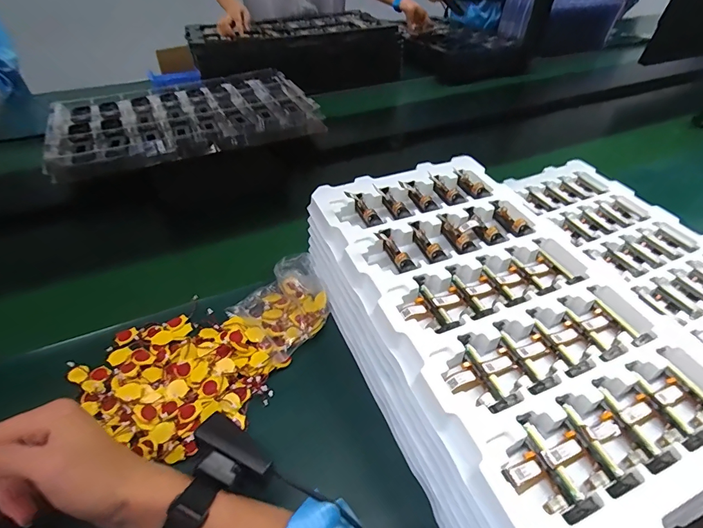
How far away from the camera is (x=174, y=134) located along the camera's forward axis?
768mm

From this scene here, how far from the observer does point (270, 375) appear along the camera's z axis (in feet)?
1.458

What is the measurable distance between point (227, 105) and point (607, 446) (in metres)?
0.867

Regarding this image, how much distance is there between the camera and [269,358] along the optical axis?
452 millimetres

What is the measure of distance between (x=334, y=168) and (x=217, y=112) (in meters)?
0.284

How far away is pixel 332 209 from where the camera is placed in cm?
47.4

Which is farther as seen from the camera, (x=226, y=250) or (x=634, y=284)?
(x=226, y=250)

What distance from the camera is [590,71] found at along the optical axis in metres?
1.355

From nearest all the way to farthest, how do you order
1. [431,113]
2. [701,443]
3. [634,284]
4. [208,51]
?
1. [701,443]
2. [634,284]
3. [208,51]
4. [431,113]

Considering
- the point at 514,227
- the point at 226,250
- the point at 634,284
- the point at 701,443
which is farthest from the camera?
the point at 226,250

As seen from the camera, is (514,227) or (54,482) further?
(514,227)

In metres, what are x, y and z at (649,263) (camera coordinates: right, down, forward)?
(0.424, -0.001, 0.564)

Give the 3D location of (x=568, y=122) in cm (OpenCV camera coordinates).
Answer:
(68.9, -44.7, 126.0)

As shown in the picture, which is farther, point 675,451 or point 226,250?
point 226,250

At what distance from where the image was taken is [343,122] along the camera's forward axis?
1.057m

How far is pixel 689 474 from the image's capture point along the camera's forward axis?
0.271 metres

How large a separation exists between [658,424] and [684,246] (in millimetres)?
391

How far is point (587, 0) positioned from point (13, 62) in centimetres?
194.9

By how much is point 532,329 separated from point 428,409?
12.7 centimetres

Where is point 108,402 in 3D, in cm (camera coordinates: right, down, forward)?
(-24.9, 14.1, 40.7)

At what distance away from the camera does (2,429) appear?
0.283 m

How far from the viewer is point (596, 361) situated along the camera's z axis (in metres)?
0.330

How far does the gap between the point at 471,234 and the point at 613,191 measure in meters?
0.355
